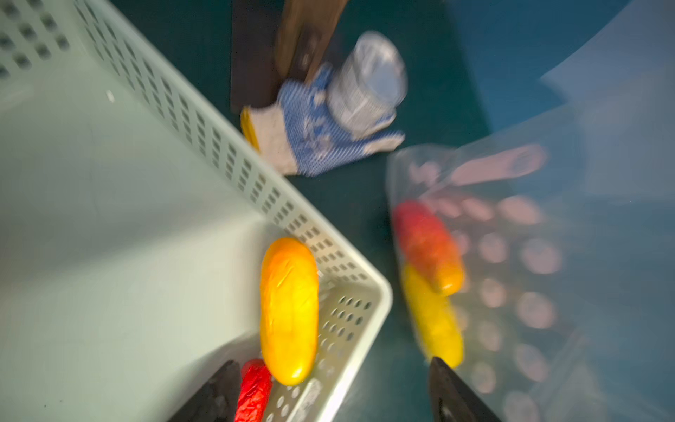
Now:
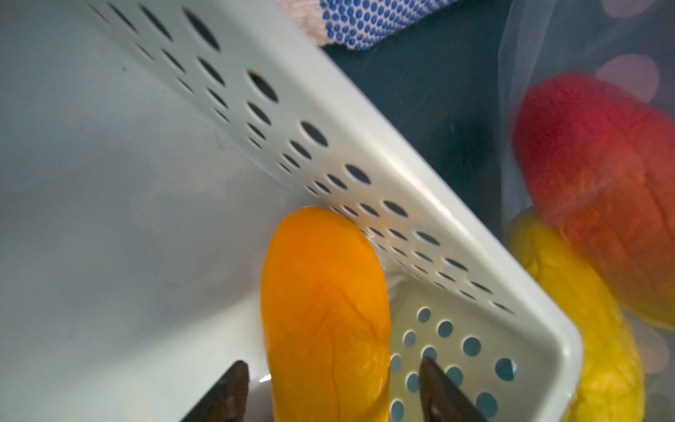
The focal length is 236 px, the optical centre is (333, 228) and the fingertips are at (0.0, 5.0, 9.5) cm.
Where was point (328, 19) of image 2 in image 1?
[299, 163]
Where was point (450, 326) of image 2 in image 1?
[351, 300]
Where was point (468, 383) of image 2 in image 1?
[354, 316]
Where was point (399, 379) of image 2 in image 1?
[327, 331]
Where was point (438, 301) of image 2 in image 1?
[348, 290]
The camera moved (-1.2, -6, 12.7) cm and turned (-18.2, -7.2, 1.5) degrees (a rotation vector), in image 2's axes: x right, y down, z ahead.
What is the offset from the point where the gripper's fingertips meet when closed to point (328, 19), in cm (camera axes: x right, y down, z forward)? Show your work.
Same point in image 1: (299, 163)
Lens distortion: small
Corrected for the turn = (299, 163) rotated by (18.2, 7.2, -1.5) degrees = (323, 73)
Shift in y = 73 - 19 = 54 px
Pixels from centre = 73 - 228 = -155 px
Depth = (focal length × move down - pixels from centre × move ahead) / shift = (236 × (-6) - (-155) × 12.7) / 54 = (-1416 - (-1968.5)) / 54 = 552.5 / 54 = 10.2 cm
Right of the camera ≈ -0.2 cm
Down from the camera ≈ -8.5 cm
Offset = (right, down, depth) - fingertips = (-0.2, -8.5, 10.2) - (0.0, 5.0, 9.5) = (-0.2, -13.5, 0.7) cm
Would the fingertips close on that exact spot? no
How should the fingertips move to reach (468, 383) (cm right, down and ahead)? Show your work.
Same point in image 1: (354, 316)
Lens distortion: small
Corrected for the turn = (354, 316) rotated by (18.2, 7.2, -1.5) degrees = (384, 237)
Shift in y = 237 - 383 = -146 px
Pixels from centre = 237 - 228 = 9 px
Depth = (focal length × move down - pixels from centre × move ahead) / shift = (236 × (-6) - 9 × 12.7) / (-146) = (-1416 - 114.3) / (-146) = -1530.3 / (-146) = 10.5 cm
Right of the camera ≈ 6.0 cm
Down from the camera ≈ 6.4 cm
Offset = (right, down, depth) - fingertips = (6.0, 6.4, 10.5) - (0.0, 5.0, 9.5) = (6.0, 1.4, 1.0) cm
Would the fingertips close on that exact spot? no
